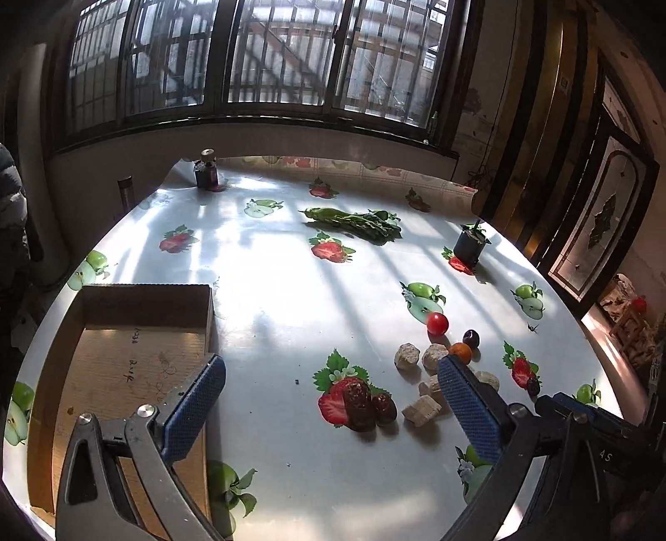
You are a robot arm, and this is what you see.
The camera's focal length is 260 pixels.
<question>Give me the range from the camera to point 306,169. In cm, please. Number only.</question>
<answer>59.9</answer>
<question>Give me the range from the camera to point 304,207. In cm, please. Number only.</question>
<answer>50.7</answer>
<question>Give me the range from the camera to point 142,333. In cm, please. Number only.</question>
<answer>22.2</answer>
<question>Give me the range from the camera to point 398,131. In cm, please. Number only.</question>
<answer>116.1</answer>
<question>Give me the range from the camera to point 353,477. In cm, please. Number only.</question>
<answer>16.3</answer>
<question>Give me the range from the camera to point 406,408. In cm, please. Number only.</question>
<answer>20.3</answer>
